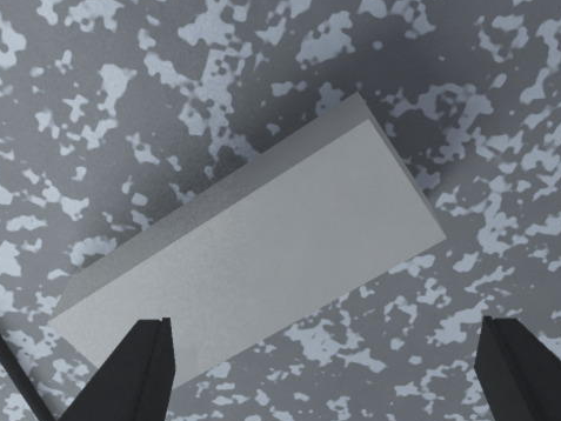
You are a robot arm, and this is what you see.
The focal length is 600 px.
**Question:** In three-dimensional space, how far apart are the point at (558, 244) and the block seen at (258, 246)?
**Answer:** 9.9 centimetres

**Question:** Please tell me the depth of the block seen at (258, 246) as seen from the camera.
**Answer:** 16.5 centimetres

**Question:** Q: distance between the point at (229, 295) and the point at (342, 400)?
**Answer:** 7.8 centimetres

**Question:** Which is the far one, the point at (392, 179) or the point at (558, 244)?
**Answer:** The point at (558, 244)

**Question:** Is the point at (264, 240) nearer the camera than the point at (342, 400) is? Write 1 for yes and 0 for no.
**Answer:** 1

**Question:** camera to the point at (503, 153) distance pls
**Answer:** 17.7 centimetres

